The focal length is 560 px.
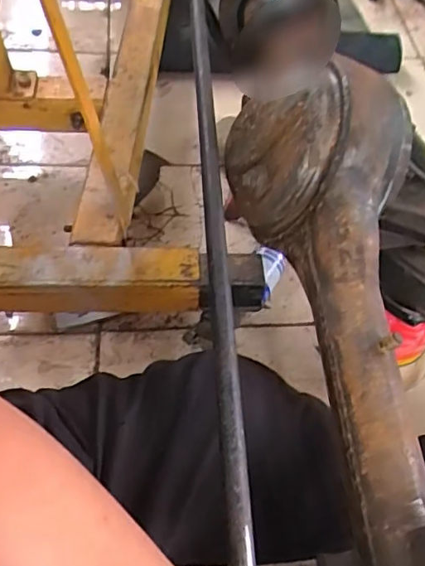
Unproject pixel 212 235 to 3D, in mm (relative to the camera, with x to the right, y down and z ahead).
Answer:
(0, -47, 573)

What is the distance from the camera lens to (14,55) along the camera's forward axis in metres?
1.29

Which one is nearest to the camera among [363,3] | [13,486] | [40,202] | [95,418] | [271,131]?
[13,486]

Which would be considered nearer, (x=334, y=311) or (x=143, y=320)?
(x=334, y=311)

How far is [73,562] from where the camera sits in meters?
0.35

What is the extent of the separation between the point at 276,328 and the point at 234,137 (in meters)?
0.36

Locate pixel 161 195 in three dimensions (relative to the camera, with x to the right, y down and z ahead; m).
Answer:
(-0.096, -0.166, 1.085)

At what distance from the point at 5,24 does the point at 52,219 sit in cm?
57.8

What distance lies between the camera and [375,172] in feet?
2.01

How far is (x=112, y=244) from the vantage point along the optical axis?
838mm

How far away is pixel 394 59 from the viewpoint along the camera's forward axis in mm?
1182

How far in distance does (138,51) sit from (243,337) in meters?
0.54

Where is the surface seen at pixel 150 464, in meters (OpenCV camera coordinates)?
(-0.055, 0.160, 0.488)

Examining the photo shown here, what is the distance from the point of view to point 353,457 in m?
0.50

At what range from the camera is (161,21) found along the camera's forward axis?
1.01 metres

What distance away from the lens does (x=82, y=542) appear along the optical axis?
1.174ft

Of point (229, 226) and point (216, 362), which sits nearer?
point (216, 362)

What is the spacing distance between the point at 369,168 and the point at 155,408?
13.47 inches

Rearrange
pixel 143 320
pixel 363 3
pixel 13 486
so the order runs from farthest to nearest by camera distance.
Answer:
pixel 363 3 → pixel 143 320 → pixel 13 486

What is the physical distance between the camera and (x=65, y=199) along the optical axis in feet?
3.51

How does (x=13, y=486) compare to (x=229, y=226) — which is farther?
(x=229, y=226)

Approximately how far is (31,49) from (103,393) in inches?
39.97

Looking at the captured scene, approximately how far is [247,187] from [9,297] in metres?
0.37
